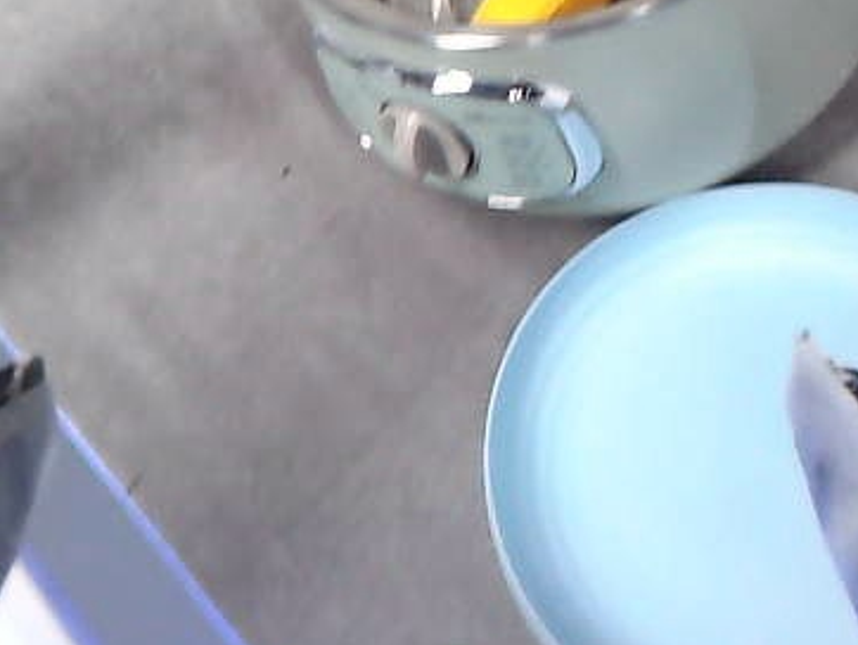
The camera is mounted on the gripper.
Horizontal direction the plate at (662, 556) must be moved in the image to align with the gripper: left.
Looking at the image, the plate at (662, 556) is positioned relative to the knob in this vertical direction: down.
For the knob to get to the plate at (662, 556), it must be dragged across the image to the right.
